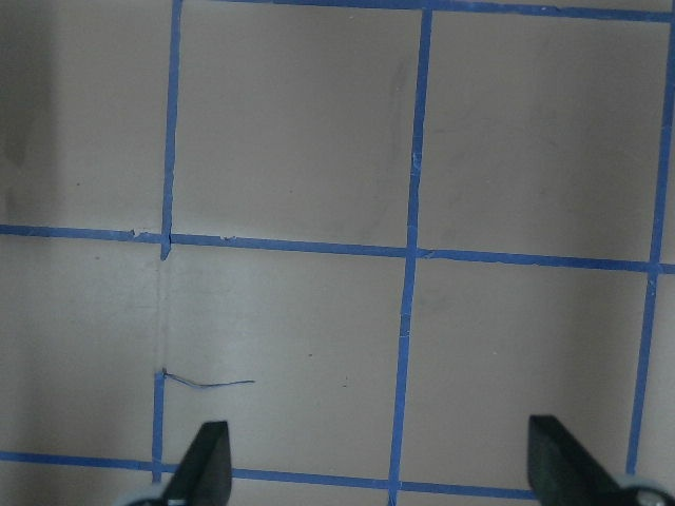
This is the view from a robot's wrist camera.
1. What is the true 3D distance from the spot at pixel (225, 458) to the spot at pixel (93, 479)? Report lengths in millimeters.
around 472 mm
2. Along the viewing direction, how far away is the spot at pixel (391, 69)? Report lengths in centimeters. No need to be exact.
around 47 cm
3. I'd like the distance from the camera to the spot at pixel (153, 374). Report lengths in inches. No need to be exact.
around 20 in
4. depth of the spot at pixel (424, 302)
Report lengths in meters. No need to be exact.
around 0.49 m
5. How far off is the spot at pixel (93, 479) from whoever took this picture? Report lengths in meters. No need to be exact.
around 0.51 m
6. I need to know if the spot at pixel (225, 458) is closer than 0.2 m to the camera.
yes
